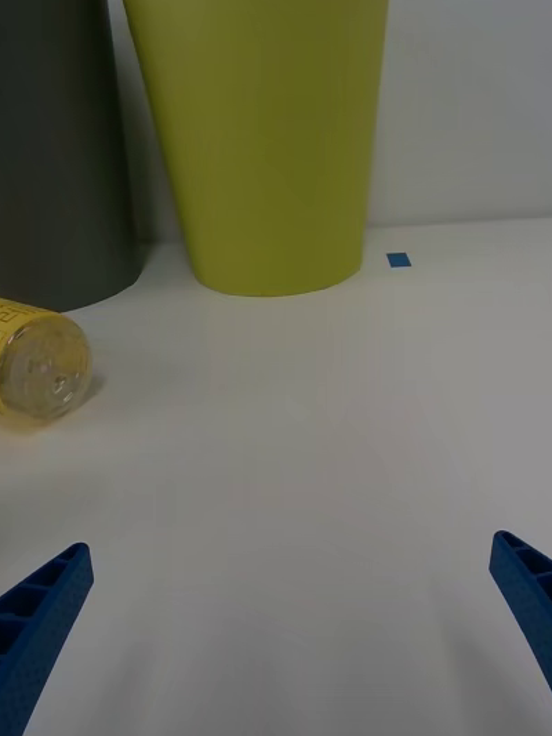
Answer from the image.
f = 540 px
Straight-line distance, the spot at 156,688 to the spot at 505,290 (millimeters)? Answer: 381 millimetres
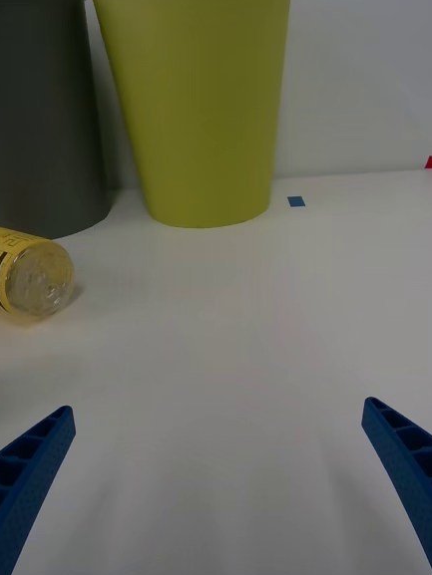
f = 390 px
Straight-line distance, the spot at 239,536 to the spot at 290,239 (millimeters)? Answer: 302 millimetres
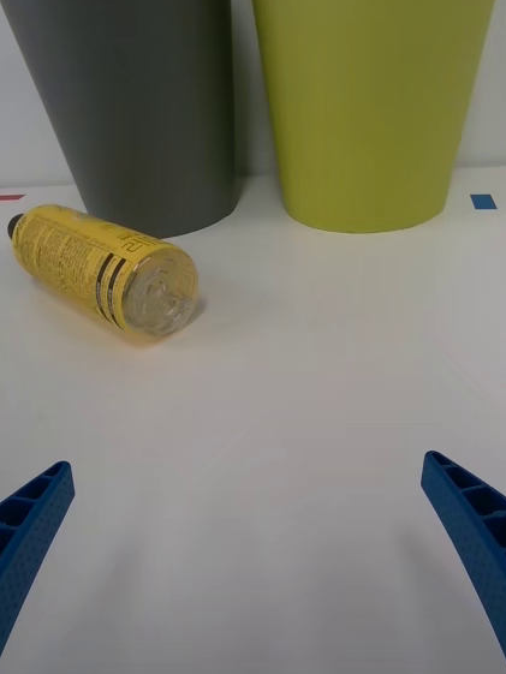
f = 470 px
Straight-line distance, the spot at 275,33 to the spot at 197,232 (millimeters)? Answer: 179 millimetres
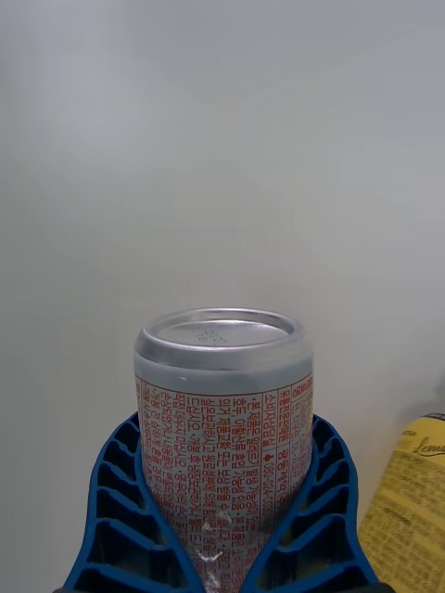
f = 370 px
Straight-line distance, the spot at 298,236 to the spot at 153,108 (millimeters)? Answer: 152 millimetres
